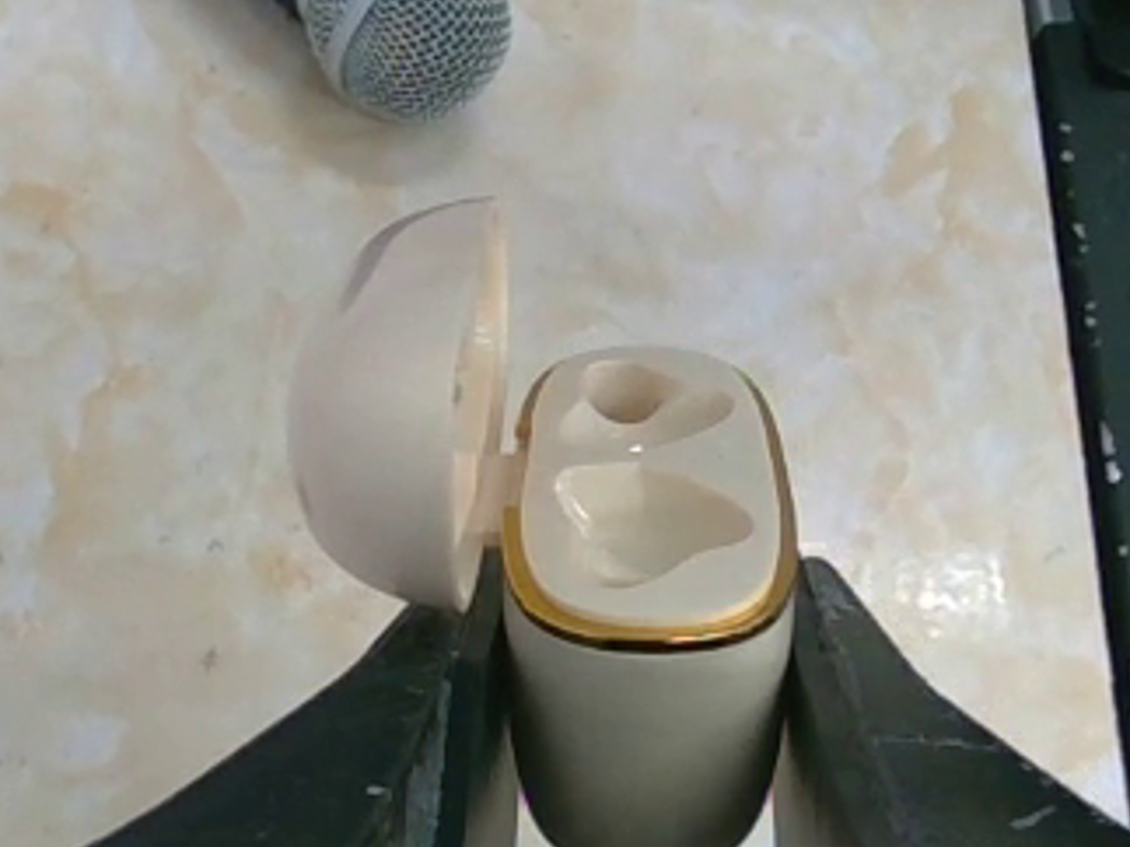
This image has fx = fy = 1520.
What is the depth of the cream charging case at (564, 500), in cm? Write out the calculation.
Physical size: about 4.9 cm
Edges: (367, 247), (772, 766)
Size in the image = sqrt((772 - 367)^2 + (766 - 247)^2) = 658 px
Distance = focal length * physical size / size in the image = 1520 * 4.9 / 658 = 11.3 cm
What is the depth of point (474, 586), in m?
0.118
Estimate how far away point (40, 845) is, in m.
0.317
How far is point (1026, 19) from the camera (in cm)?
48.0
